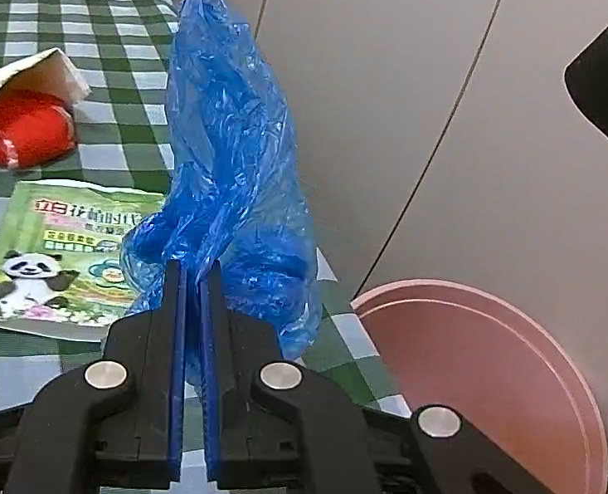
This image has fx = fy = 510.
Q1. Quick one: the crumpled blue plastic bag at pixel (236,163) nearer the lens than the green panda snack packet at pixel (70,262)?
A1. yes

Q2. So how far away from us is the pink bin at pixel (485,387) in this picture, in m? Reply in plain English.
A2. The pink bin at pixel (485,387) sits 0.428 metres from the camera.

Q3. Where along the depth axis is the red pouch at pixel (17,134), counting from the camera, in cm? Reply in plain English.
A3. The red pouch at pixel (17,134) sits 28.0 centimetres from the camera.

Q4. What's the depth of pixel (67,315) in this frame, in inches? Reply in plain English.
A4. The z-distance from the camera to pixel (67,315) is 8.5 inches.

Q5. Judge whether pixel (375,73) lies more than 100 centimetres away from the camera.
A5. no

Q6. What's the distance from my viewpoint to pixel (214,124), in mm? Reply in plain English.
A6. Seen from the camera, pixel (214,124) lies at a depth of 126 millimetres.

